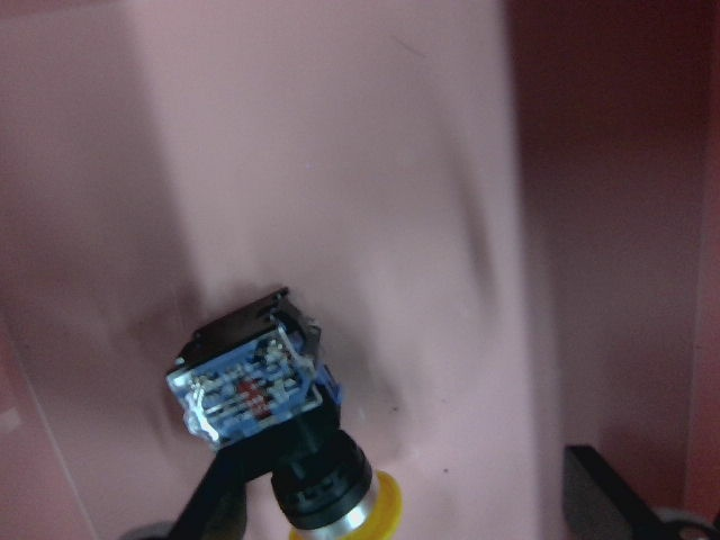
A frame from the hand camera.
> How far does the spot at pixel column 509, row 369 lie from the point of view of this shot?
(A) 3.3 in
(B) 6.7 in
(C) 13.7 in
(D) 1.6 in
B
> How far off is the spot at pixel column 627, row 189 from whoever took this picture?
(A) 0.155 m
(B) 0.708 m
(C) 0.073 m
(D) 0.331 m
A
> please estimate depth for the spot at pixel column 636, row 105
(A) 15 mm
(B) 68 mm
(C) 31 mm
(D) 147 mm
D
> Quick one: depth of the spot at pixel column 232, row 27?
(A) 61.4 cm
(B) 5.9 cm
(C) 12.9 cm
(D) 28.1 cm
C
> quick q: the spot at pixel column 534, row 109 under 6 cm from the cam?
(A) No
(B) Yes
A
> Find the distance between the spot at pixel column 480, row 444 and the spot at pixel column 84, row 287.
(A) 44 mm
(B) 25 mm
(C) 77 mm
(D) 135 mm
D
